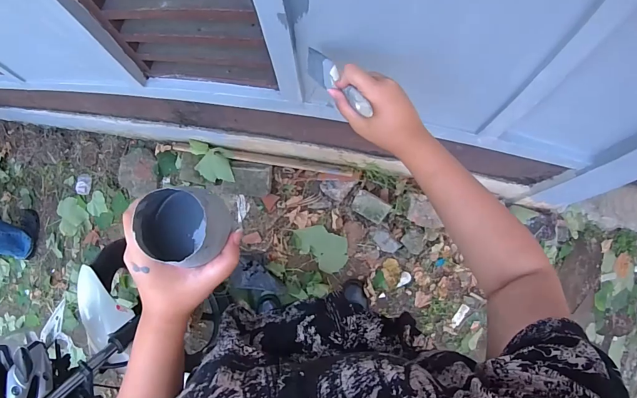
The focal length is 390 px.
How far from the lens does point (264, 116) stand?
1089 millimetres

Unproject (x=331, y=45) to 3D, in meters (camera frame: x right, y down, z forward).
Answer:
(0.028, -0.256, 0.611)

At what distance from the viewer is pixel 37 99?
1.218 meters

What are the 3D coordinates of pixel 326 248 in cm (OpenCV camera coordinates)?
(3.1, 18.2, 142.8)

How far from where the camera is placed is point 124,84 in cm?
89.5

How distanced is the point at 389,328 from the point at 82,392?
2.603ft

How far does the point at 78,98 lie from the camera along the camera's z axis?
1.165 meters

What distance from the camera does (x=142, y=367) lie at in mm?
355

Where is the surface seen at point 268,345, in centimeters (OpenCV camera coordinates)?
(-5.3, 16.8, 41.6)

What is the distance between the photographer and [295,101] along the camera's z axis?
0.863 meters

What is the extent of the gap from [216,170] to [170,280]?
3.414 feet

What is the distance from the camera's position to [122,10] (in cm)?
63.1

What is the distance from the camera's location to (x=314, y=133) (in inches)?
45.48

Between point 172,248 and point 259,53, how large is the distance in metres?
0.567

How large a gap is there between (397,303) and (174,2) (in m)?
1.244

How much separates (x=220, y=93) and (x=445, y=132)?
54.9 centimetres

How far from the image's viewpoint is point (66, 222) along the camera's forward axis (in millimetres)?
1487
